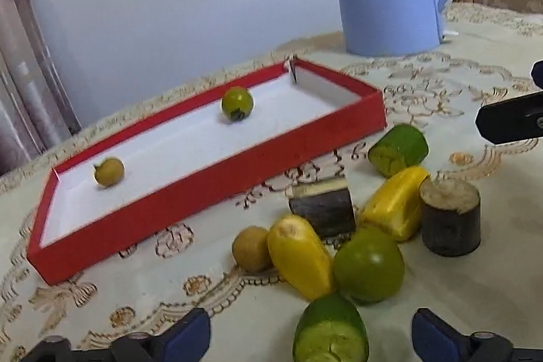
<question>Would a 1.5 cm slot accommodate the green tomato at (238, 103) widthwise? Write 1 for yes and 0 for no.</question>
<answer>0</answer>
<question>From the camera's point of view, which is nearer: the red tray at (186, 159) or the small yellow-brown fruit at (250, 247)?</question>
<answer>Going with the small yellow-brown fruit.</answer>
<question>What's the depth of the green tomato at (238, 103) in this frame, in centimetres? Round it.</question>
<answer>The camera is 38 cm from the green tomato at (238, 103).</answer>
